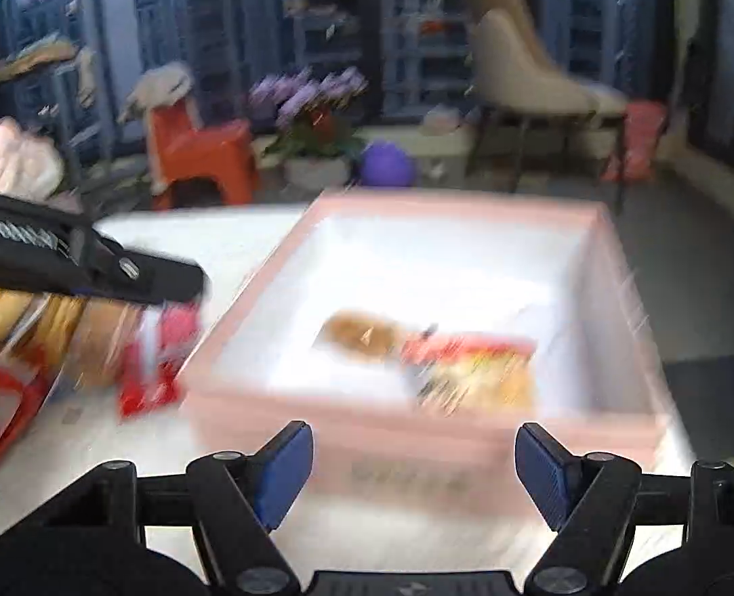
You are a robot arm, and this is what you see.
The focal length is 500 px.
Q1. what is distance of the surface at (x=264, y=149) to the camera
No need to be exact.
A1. 195 cm

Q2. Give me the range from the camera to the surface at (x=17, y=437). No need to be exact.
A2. 25 cm

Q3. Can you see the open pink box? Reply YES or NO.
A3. YES

